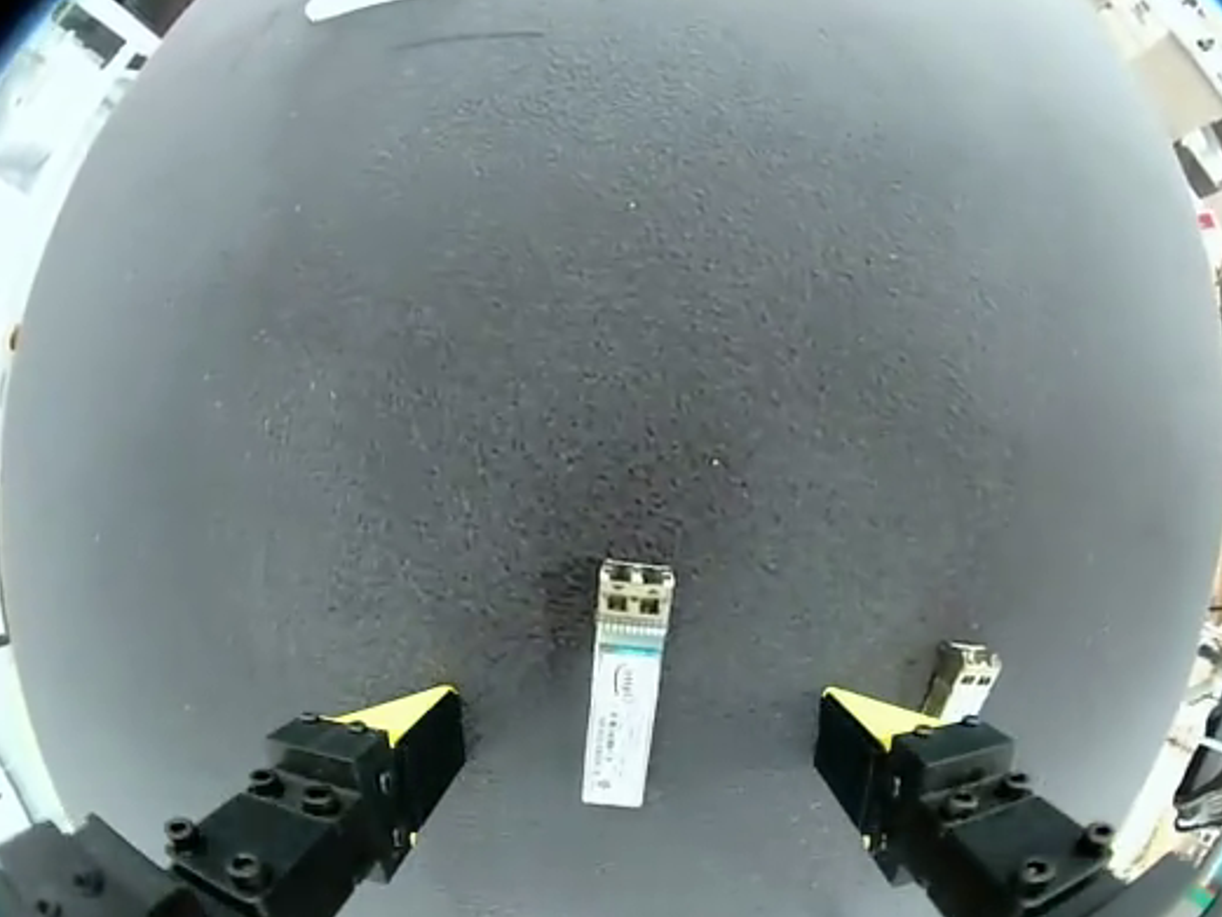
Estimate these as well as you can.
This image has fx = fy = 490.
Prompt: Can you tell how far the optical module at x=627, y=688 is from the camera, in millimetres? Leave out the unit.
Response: 97

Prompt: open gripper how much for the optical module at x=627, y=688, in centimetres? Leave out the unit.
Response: 1.3

